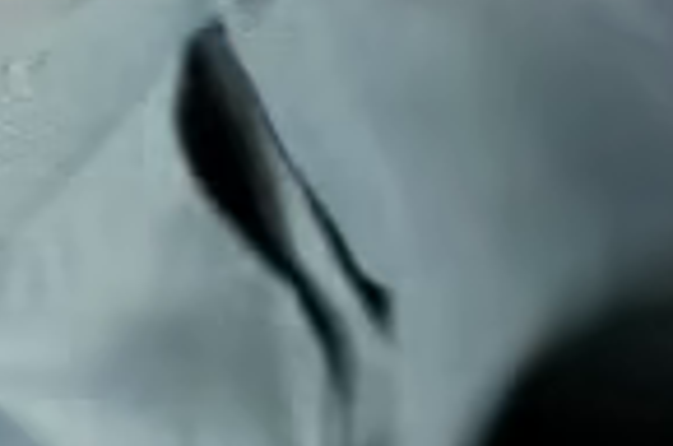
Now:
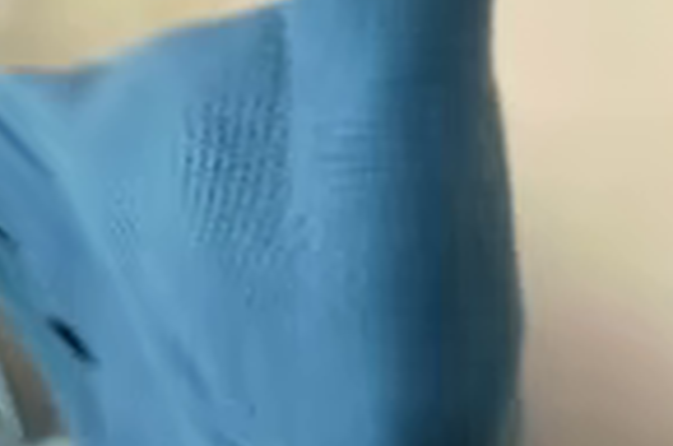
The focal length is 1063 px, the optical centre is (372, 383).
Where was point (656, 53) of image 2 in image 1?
out of view
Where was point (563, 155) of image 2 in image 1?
out of view
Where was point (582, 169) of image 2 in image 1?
out of view
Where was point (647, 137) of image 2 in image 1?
out of view
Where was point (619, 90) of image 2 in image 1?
out of view
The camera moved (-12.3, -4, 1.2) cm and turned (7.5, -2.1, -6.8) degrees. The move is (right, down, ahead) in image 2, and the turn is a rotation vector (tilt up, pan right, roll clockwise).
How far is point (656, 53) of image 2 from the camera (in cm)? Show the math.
Match in image 1: out of view, so can't triangulate
Estimated depth ≈ 20.4 cm
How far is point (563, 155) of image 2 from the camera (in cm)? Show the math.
Match in image 1: out of view, so can't triangulate
Estimated depth ≈ 23.0 cm
